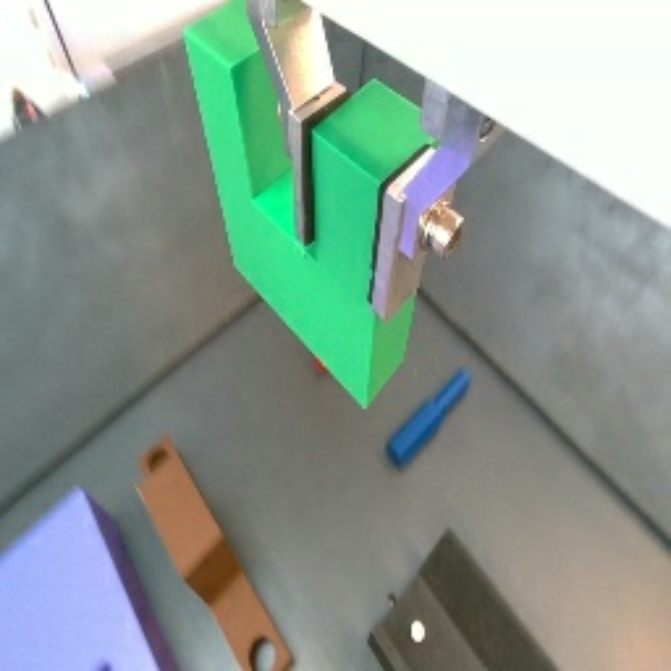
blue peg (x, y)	[433, 415]
